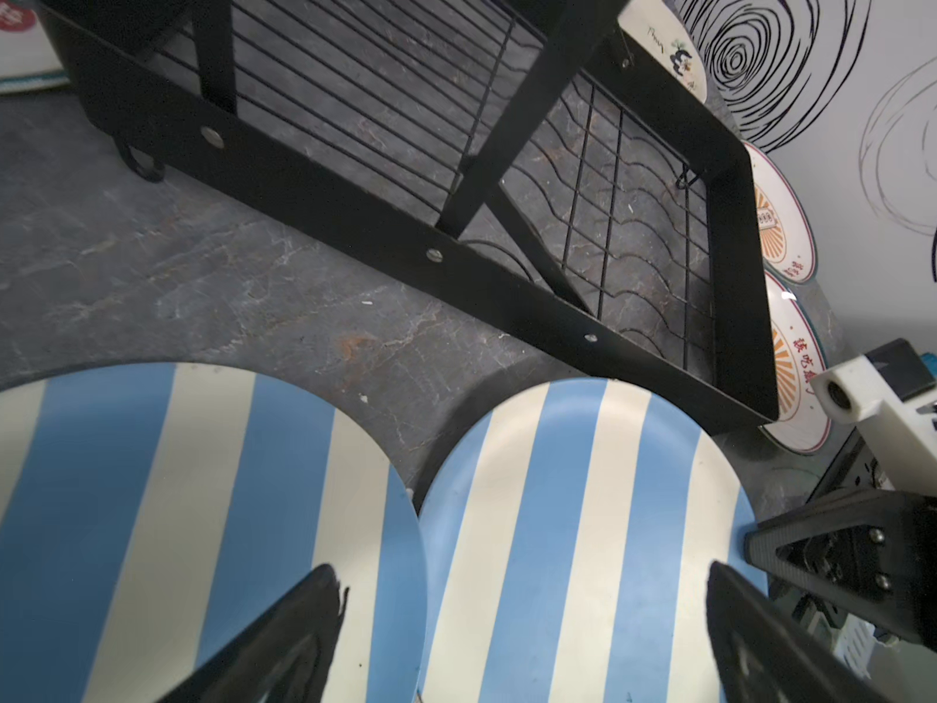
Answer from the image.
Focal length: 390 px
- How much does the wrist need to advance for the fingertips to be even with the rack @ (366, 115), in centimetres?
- 22.5 centimetres
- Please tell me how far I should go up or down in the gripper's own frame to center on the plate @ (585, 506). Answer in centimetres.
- down: 8.8 centimetres
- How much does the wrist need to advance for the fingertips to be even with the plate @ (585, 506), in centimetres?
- 10.6 centimetres
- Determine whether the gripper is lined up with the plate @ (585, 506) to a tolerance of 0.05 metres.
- no
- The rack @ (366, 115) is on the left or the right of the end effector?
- left
